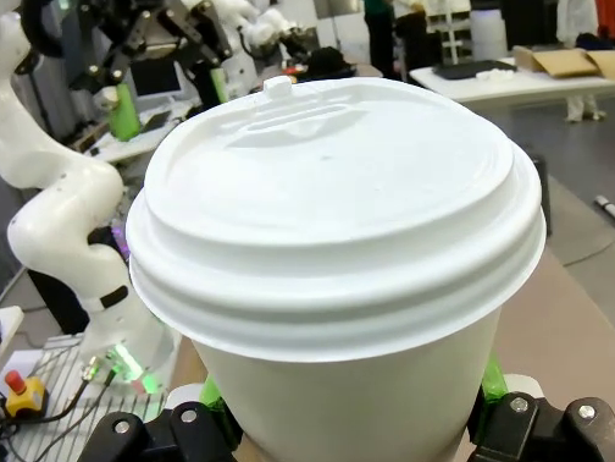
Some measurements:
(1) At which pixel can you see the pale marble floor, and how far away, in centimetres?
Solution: not found
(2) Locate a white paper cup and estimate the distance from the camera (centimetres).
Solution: 348,414, 8 centimetres
